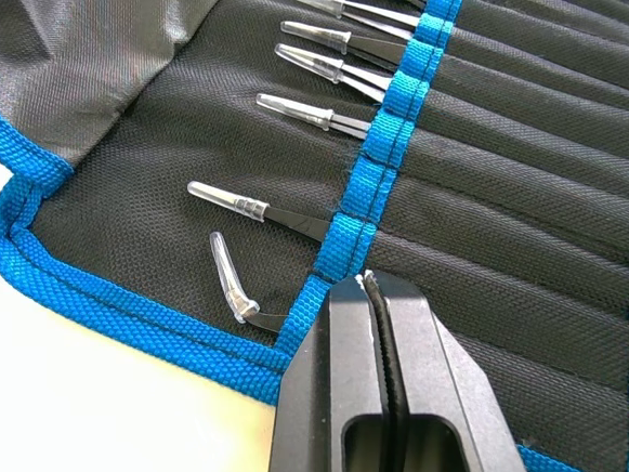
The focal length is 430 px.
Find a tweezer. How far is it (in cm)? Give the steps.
Location: (390, 53)
Opposite edges: (281, 29), (400, 58)
Apparent size = sqrt((400 - 281)**2 + (58 - 29)**2) = 122 px
Real size ~ 4.1 cm
Depth = focal length * real size / apparent size = 430 * 4.1 / 122 = 14.5 cm
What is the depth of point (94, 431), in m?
0.093
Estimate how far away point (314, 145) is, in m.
0.125
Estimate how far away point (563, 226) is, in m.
0.119
